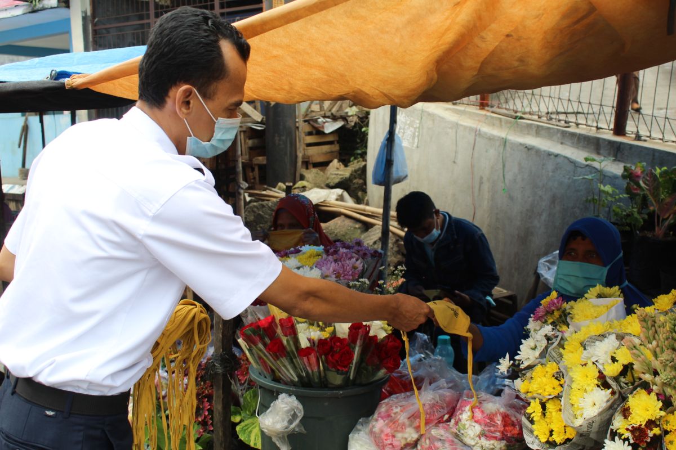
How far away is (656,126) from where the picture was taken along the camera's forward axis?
18.0ft

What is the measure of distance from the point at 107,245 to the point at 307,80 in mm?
1573

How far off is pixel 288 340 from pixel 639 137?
394 cm

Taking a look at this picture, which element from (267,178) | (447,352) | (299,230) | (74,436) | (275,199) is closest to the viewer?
(74,436)

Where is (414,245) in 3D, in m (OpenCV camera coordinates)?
(0.63, 0.17, 4.81)

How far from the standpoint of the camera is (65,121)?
1101 centimetres

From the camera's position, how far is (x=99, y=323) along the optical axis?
4.98 feet

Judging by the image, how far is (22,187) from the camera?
995 centimetres

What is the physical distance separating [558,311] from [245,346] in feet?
4.30

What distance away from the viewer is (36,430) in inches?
63.1

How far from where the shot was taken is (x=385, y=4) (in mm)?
1876

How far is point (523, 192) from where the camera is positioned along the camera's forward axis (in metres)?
6.02

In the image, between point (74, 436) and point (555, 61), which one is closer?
point (74, 436)

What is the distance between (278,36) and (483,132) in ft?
16.7

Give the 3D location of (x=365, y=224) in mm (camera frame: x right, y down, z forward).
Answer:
(427, -4, 8969)

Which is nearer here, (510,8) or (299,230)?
(510,8)

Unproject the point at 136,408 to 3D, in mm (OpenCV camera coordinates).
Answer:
(-737, 673, 2143)

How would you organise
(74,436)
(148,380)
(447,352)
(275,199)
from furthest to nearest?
(275,199) → (447,352) → (148,380) → (74,436)

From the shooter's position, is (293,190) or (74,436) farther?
(293,190)

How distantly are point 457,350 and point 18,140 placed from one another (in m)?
11.8

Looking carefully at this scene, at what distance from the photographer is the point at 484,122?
7.23 meters

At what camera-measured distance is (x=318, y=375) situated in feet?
7.89

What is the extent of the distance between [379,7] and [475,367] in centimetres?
289
